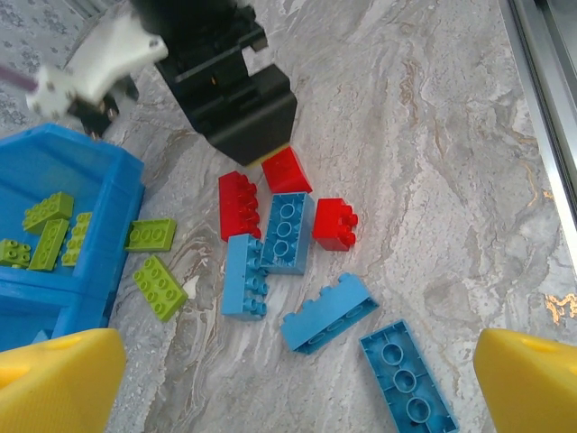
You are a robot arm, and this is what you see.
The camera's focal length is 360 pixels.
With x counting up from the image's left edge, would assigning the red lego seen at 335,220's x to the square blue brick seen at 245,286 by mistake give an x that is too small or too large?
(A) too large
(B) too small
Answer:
(A)
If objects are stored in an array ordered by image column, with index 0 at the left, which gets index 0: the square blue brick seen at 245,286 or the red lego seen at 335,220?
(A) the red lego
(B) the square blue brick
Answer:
(B)
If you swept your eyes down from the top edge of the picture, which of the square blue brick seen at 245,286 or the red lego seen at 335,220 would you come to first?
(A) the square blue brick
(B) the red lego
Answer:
(B)
